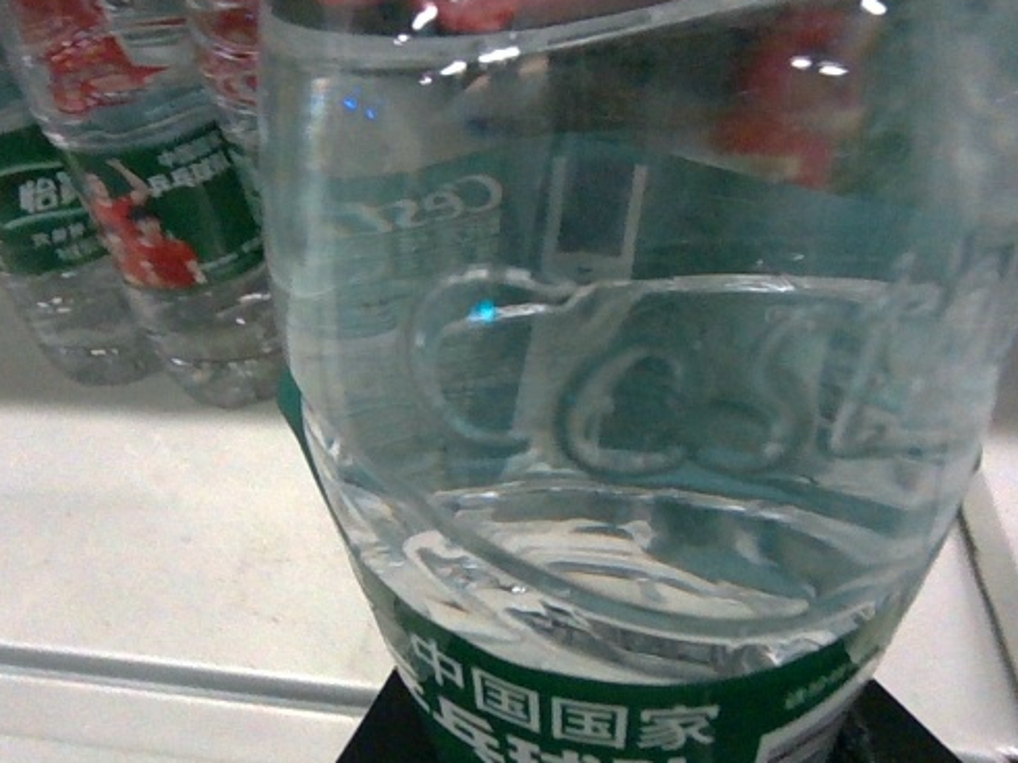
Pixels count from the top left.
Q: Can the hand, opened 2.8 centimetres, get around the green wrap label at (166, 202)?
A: no
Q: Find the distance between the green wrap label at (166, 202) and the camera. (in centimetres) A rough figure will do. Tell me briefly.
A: The range from the camera to the green wrap label at (166, 202) is 27 centimetres.
